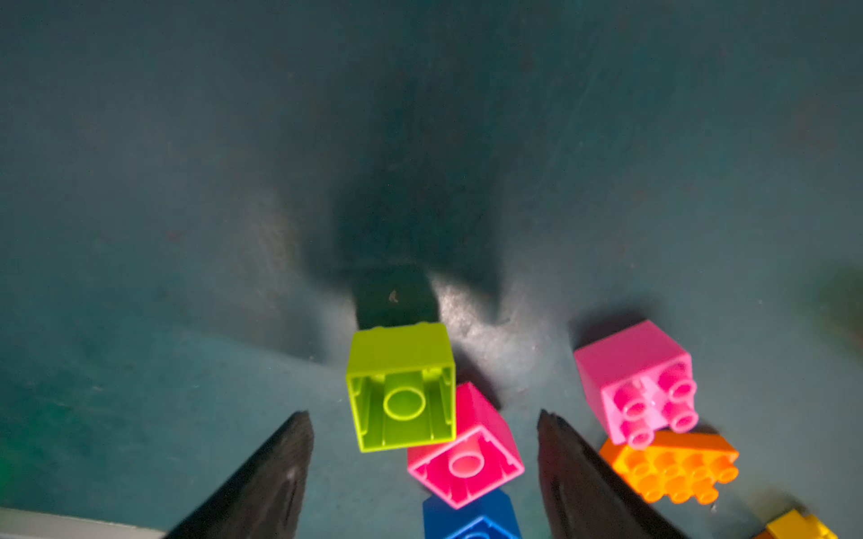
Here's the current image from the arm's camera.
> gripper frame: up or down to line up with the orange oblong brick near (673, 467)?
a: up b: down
b
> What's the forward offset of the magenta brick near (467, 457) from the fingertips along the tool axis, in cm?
0.7 cm
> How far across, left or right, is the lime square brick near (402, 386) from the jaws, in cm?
left: 0.7 cm
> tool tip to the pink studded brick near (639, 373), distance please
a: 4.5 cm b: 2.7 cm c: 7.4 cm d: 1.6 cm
c
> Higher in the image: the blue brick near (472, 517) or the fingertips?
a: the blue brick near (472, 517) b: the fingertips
b
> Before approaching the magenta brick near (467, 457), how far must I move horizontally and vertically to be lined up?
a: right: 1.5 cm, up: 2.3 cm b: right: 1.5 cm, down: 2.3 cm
b
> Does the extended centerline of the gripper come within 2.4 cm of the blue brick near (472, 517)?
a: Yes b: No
b
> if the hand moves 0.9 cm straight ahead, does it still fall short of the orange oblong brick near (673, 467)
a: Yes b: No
a
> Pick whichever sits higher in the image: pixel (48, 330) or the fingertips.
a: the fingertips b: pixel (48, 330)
b
